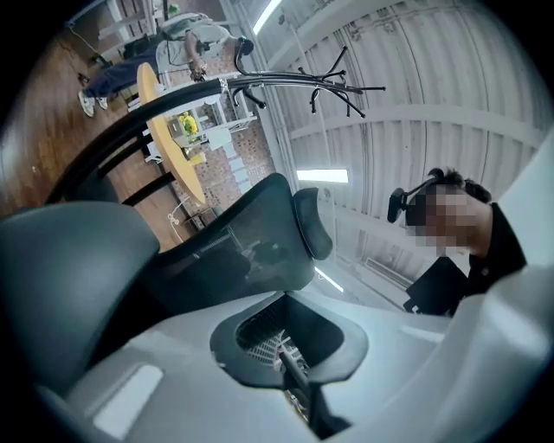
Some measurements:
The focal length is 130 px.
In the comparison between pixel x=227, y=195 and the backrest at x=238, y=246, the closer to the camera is the backrest at x=238, y=246.
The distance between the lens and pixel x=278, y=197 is 44 cm.
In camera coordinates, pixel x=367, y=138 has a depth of 143 cm.
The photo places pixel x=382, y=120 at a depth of 102 cm.
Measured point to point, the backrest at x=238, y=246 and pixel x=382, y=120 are 189 cm apart.
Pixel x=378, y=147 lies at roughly 137 cm from the camera.
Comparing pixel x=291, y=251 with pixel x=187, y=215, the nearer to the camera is pixel x=291, y=251.
